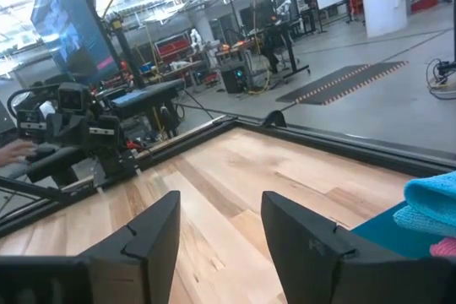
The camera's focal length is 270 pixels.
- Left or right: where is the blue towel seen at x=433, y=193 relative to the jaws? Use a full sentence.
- The side of the gripper that the blue towel seen at x=433, y=193 is on is the right.
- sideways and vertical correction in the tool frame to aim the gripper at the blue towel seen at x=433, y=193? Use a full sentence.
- The sideways and vertical offset from the gripper's axis to the blue towel seen at x=433, y=193 is 5.5 inches to the right and 1.1 inches down.
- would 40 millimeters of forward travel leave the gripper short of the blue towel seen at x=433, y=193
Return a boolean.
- True
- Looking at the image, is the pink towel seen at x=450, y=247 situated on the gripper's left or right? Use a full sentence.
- In this image, the pink towel seen at x=450, y=247 sits on the gripper's right.
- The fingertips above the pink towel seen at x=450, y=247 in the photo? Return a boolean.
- True.
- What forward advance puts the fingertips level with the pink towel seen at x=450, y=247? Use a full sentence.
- The approach-axis offset between the TCP and the pink towel seen at x=450, y=247 is 1.7 inches.
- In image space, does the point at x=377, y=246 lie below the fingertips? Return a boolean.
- True.
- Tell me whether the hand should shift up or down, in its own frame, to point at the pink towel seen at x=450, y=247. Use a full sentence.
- For pointing at the pink towel seen at x=450, y=247, the required vertical shift in the gripper's own frame is down.
